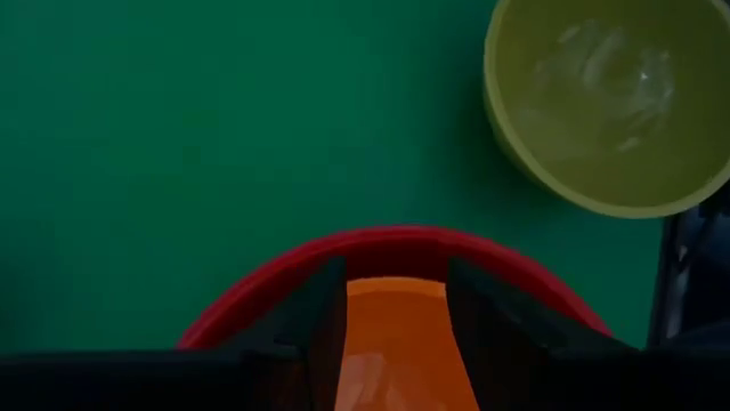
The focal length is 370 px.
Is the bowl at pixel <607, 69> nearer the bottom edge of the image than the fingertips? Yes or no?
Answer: No
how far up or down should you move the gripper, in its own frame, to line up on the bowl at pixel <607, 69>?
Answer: Up by 0.061 meters
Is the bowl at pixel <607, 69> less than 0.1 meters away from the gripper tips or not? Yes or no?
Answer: No
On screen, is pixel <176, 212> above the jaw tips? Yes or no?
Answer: Yes
